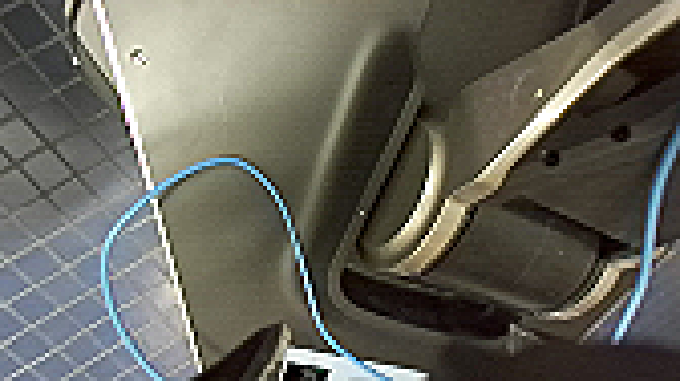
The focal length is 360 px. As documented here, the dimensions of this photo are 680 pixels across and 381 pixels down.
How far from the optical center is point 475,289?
263 millimetres

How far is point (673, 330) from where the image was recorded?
3.370ft

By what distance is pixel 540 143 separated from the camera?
7.40 inches

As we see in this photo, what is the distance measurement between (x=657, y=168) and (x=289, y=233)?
229mm

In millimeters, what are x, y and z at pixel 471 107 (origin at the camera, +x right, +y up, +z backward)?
(83, 57, -221)

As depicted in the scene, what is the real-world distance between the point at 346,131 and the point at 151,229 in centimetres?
42.0

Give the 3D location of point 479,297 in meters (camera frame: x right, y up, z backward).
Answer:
(0.111, -0.075, -0.278)

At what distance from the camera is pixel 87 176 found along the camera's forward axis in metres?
0.524

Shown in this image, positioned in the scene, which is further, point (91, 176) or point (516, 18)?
point (91, 176)

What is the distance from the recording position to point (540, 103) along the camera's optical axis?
0.602 ft

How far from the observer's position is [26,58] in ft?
1.534

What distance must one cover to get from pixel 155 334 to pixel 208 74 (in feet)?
1.702

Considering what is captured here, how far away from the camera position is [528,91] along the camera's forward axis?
191mm

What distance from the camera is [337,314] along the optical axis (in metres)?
0.310

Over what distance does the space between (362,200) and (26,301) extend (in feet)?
1.893

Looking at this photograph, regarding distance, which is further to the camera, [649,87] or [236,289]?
[236,289]

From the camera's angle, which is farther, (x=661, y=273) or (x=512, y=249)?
(x=661, y=273)
